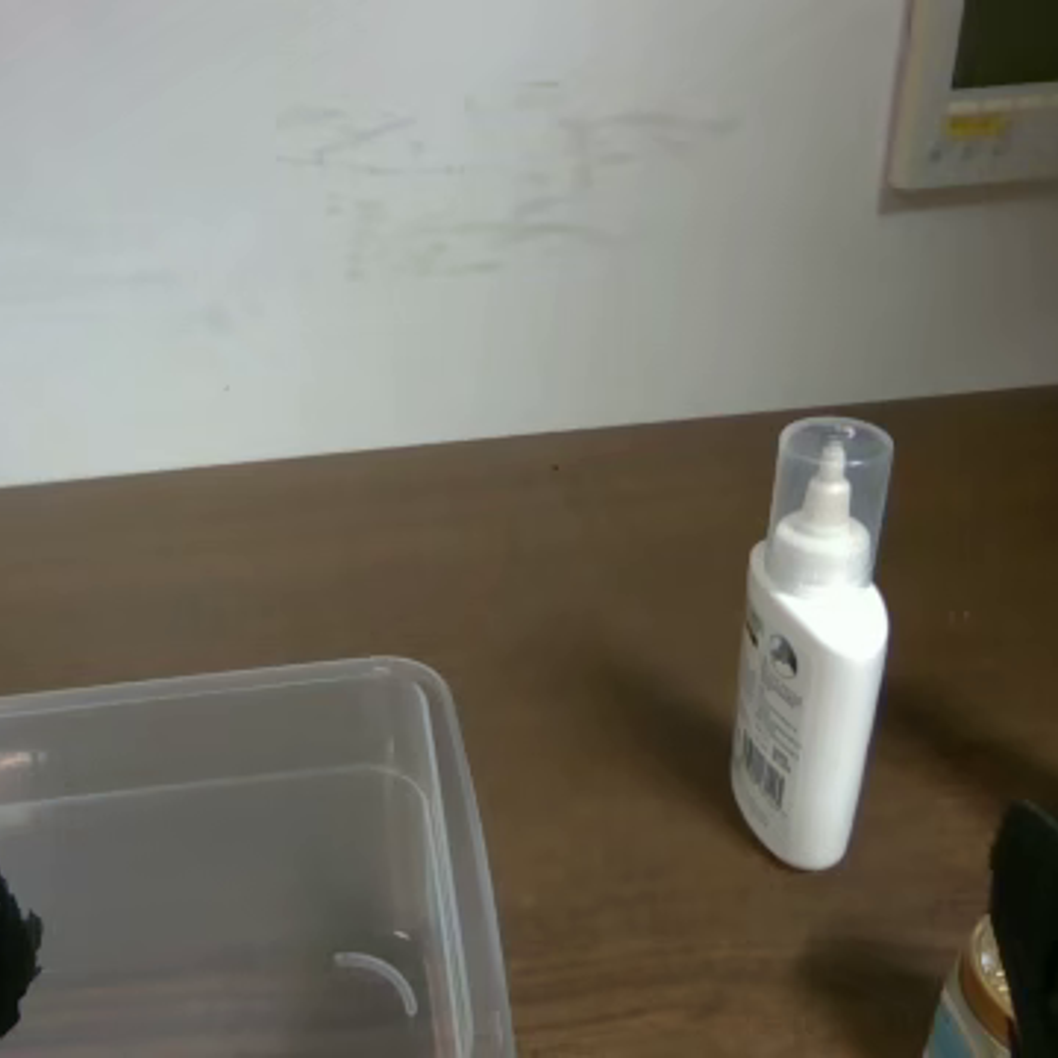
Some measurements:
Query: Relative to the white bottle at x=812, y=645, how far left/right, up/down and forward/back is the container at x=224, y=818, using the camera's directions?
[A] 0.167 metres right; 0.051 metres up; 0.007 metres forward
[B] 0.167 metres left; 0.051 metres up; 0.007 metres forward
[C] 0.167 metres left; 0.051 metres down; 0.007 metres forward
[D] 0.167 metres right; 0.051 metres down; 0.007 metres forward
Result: [C] 0.167 metres left; 0.051 metres down; 0.007 metres forward
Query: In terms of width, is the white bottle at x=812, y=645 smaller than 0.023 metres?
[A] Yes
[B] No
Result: [B] No
